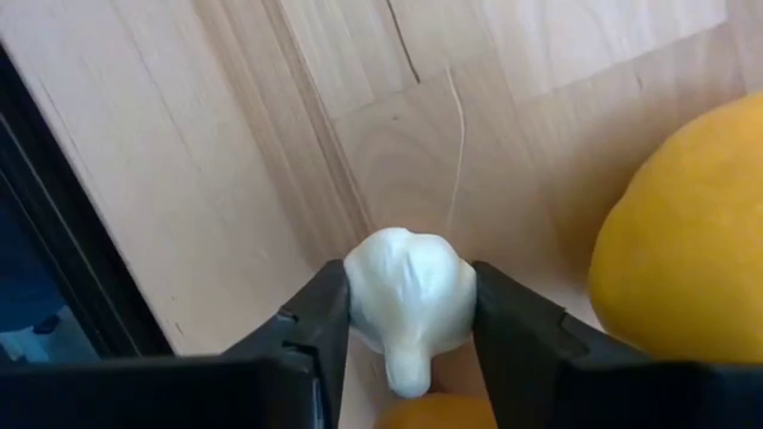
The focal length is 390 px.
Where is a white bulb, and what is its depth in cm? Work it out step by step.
Pixel: (409, 274)
Edges: (374, 233), (444, 350)
Apparent size = √((444 - 374)² + (350 - 233)²) = 136 px
Physical size ≈ 3.2 cm
Depth = focal length · physical size / apparent size = 390 · 3.2 / 136 = 9.2 cm
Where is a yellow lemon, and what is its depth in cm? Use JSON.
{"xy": [676, 263], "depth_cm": 5.8}
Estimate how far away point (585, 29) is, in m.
0.085
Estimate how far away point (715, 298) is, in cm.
5.5
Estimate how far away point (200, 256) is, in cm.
12.5
